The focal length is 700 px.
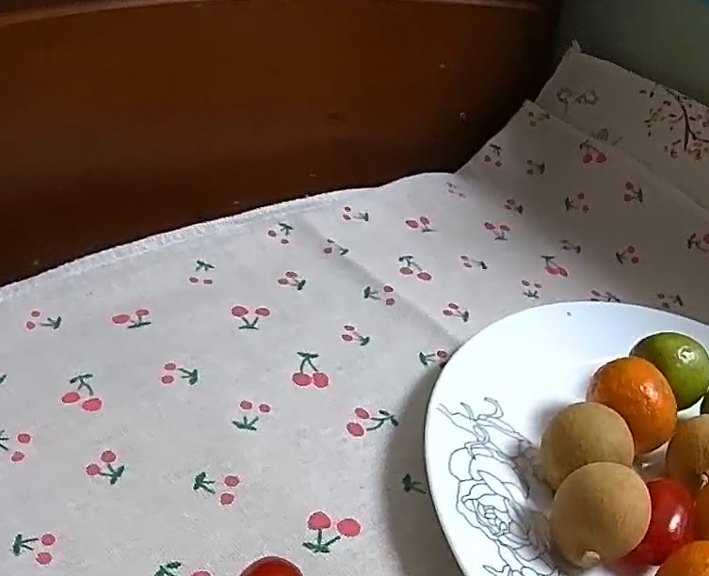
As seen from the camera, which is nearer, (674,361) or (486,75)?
(674,361)

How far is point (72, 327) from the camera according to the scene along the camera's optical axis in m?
0.241

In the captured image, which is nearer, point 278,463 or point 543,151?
point 278,463

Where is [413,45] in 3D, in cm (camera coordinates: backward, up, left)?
(-35.7, 12.9, -3.3)

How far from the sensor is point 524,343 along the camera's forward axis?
25.7 centimetres

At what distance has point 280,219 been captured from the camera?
1.049 feet

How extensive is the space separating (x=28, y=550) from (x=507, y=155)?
32.3 centimetres

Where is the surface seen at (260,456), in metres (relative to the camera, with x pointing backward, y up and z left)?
(-0.205, -0.050, 0.028)

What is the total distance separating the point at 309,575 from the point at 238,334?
0.103m

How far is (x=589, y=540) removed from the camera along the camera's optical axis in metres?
0.170

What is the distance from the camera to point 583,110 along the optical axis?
38.5 cm

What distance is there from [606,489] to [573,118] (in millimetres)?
269

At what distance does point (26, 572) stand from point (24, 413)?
60 mm

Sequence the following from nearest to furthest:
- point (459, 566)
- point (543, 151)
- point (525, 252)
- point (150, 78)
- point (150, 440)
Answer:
point (459, 566)
point (150, 440)
point (150, 78)
point (525, 252)
point (543, 151)

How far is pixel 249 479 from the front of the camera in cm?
19.6

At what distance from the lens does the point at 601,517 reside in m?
0.170

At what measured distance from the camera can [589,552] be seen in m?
0.171
